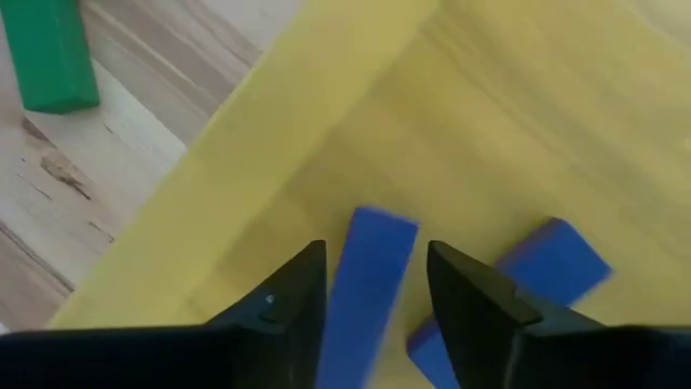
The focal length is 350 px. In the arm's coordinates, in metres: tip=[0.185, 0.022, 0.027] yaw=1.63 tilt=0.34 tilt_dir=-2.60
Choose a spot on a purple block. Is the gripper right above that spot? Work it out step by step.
Purple block: at (367, 292)
Going straight down, the gripper lands at: (388, 251)
Error right in the picture ≈ -0.007 m
Error up in the picture ≈ -0.014 m
Picture right, in the arm's axes = (cos(yaw), sin(yaw)) = (cos(1.63), sin(1.63)) = (-0.059, 0.998)
Picture up, in the arm's axes = (-sin(yaw), cos(yaw)) = (-0.998, -0.059)
Move = error right * picture right + error up * picture up = -0.007 * (-0.059, 0.998) + (-0.014) * (-0.998, -0.059) = (0.014, -0.006) m
Target = tip + move = (0.185, 0.022) + (0.014, -0.006) = (0.199, 0.016) m
Length of the move = sqrt(0.014^2 + (-0.006)^2) = 0.015 m
Lined up (within 0.02 m)? 0.015 < 0.02, so yes
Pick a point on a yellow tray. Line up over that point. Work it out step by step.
Yellow tray: at (260, 142)
Going straight down, the gripper lands at: (388, 251)
Error right in the picture ≈ -0.060 m
Error up in the picture ≈ 0.039 m
Picture right, in the arm's axes = (cos(yaw), sin(yaw)) = (cos(1.63), sin(1.63)) = (-0.059, 0.998)
Picture up, in the arm's axes = (-sin(yaw), cos(yaw)) = (-0.998, -0.059)
Move = error right * picture right + error up * picture up = -0.060 * (-0.059, 0.998) + 0.039 * (-0.998, -0.059) = (-0.035, -0.062) m
Target = tip + move = (0.185, 0.022) + (-0.035, -0.062) = (0.150, -0.040) m
Length of the move = sqrt((-0.035)^2 + (-0.062)^2) = 0.071 m
Lined up before moving (within 0.02 m)? 0.071 >= 0.02, so no
